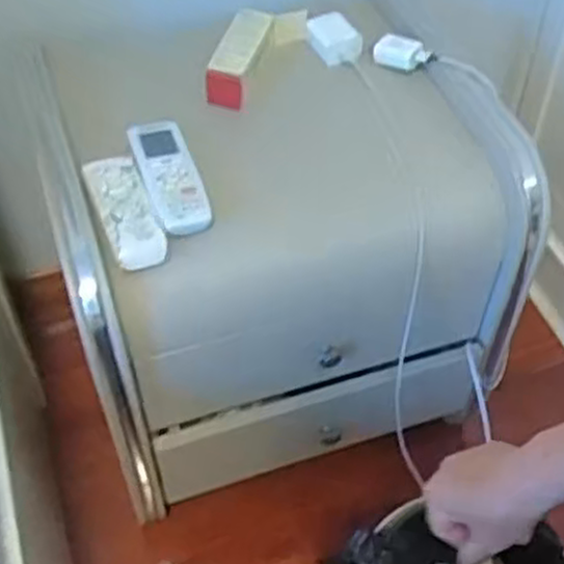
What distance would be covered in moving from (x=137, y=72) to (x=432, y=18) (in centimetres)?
38.5

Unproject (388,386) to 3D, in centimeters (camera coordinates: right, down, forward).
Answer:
(12.6, 12.4, 94.6)

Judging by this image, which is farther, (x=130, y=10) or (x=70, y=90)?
(x=130, y=10)

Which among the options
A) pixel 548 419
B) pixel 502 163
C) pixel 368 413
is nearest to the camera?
pixel 502 163

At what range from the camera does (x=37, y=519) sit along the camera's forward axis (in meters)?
1.026

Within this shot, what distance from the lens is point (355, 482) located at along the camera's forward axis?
1.049m

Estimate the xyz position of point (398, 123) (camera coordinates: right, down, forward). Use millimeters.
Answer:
(131, -179, 915)

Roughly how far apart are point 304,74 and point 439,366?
0.373 m

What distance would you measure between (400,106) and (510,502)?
533mm

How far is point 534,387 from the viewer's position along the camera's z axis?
1239 mm

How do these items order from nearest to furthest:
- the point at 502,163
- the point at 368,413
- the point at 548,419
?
the point at 502,163 → the point at 368,413 → the point at 548,419

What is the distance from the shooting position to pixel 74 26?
1.333 meters

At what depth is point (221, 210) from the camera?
2.951 ft

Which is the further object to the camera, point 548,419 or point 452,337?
point 548,419

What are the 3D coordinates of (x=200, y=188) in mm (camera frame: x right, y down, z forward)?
(-77, -89, 782)

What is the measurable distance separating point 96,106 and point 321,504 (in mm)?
572

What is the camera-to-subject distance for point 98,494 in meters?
1.064

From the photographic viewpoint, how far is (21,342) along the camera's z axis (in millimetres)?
1154

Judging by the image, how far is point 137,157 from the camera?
2.681 ft

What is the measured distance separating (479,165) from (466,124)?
0.175ft

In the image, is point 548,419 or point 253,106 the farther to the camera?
point 548,419

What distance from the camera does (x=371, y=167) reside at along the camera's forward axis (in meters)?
0.908

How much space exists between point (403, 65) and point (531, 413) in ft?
1.879
